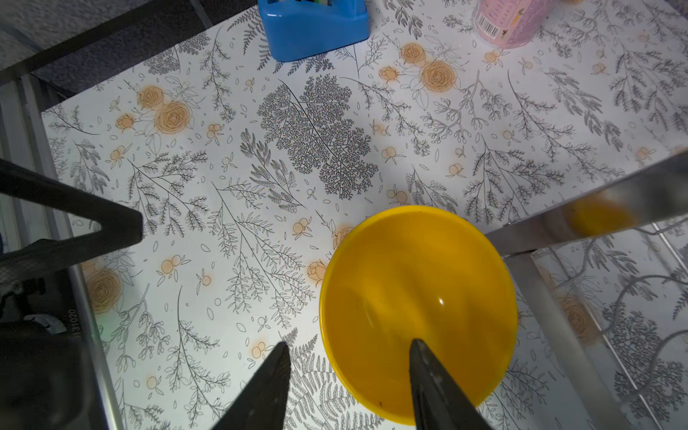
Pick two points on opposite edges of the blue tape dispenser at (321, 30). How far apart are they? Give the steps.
Actual size ≈ 11.7 cm
Edges: (264, 30), (369, 30)
Size in the image = 369 − 264 = 105 px
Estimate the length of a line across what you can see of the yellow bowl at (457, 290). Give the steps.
Actual size ≈ 11.0 cm
Edges: (323, 340), (512, 283)
Size in the image = √((512 − 323)² + (340 − 283)²) = 197 px
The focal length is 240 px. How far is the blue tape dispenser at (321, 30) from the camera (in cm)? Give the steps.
Depth = focal length × actual size / size in the image = 240 × 11.7 / 105 = 26.7 cm
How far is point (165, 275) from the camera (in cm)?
23.3
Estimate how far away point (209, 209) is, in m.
0.246
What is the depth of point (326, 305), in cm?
13.3
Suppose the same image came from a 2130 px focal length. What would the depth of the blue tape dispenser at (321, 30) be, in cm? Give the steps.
Depth = focal length × actual size / size in the image = 2130 × 11.7 / 105 = 237.3 cm
